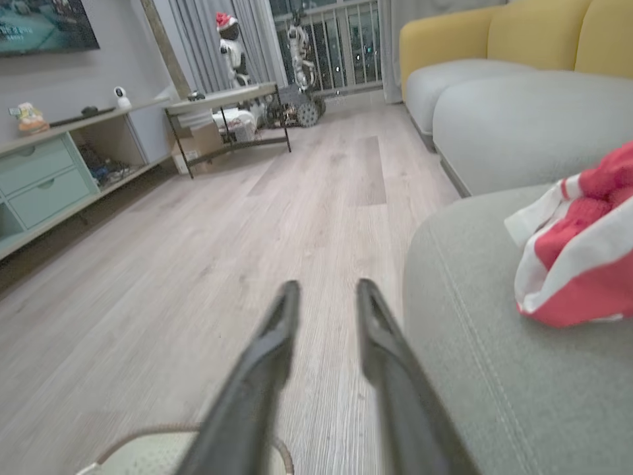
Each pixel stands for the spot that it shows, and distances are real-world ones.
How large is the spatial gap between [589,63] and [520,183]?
1.079m

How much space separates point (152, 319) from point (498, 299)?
954 millimetres

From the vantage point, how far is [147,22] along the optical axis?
2.731 m

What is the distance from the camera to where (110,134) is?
6.691 ft

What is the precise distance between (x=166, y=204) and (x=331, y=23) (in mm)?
2816

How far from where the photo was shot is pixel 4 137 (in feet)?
5.302

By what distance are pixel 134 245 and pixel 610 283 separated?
5.283 feet

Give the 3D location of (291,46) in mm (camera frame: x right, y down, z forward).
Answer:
(-225, -1747, 2999)

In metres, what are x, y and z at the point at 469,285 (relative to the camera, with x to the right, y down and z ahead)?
(0.160, 0.051, 0.338)

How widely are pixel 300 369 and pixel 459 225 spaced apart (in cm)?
46.1

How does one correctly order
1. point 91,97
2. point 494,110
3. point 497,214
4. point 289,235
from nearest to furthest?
point 497,214
point 494,110
point 289,235
point 91,97

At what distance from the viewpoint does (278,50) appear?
343.1 centimetres

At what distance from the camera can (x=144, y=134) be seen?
206.6 centimetres

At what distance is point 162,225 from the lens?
1625 millimetres

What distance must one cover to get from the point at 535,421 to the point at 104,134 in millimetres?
2464

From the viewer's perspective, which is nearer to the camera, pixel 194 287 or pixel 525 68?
pixel 194 287

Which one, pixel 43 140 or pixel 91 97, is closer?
pixel 43 140

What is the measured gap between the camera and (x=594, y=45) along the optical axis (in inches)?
48.33

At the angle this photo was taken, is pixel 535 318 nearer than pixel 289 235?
Yes

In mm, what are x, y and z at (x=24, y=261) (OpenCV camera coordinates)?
(-1429, 118, 1611)

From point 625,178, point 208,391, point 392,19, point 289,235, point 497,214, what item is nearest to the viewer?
point 625,178

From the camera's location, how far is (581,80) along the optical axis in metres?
1.011

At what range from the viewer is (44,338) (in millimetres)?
1013
